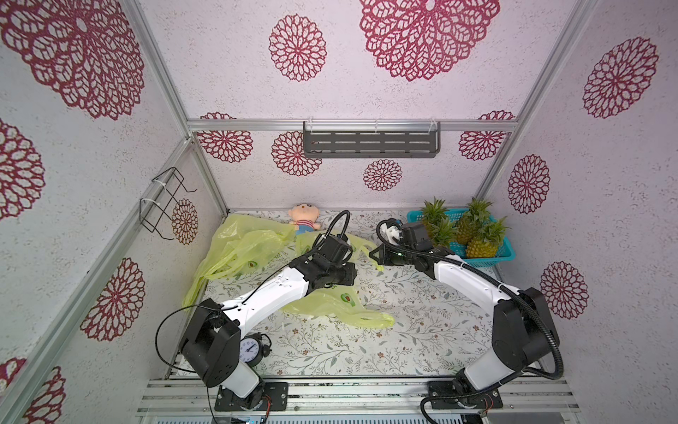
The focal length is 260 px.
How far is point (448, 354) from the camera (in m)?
0.834
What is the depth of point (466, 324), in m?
0.893
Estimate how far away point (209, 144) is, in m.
1.018
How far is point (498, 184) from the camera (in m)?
1.111
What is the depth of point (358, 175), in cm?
115.2
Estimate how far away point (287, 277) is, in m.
0.560
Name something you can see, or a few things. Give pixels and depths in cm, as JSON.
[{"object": "pineapple", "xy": [486, 244], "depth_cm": 95.2}]
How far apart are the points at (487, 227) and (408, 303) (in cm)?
38.5
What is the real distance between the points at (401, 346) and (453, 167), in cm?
75.6
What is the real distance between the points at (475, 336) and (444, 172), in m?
0.663
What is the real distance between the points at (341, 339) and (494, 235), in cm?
63.6
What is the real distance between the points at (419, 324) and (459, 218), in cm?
44.2
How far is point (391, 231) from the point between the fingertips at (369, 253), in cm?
11.1
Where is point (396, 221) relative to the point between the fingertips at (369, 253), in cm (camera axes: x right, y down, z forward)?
7.8, -10.5, -6.3
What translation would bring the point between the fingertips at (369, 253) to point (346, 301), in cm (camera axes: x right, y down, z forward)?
-7.8, 14.8, -5.3
